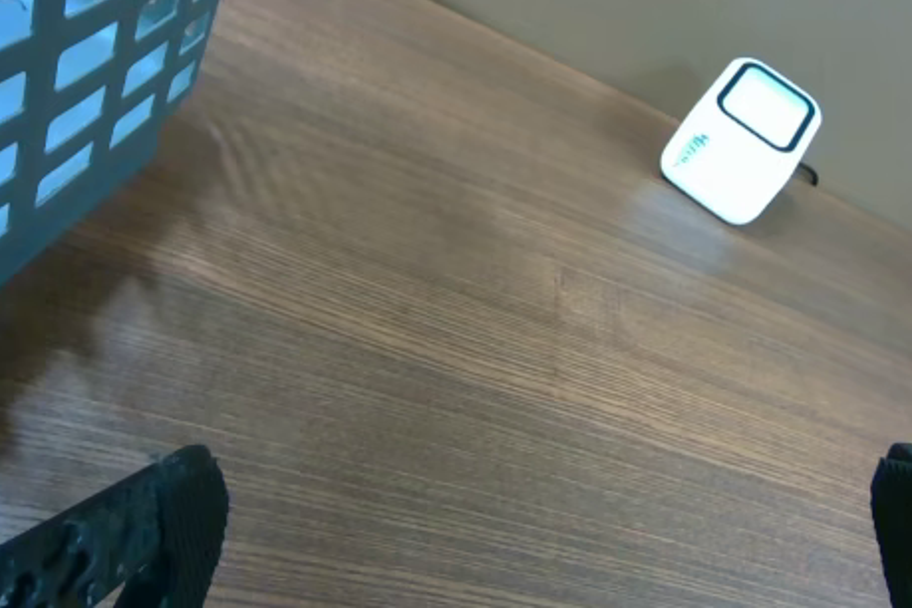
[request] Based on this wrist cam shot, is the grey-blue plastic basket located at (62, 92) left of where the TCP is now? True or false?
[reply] True.
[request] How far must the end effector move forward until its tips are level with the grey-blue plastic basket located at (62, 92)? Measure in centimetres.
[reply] The forward distance from the fingertips along the approach axis to the grey-blue plastic basket located at (62, 92) is 10.1 centimetres.
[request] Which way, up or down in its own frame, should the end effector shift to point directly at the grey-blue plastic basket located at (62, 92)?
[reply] In the end effector's frame, the vertical direction toward the grey-blue plastic basket located at (62, 92) is up.
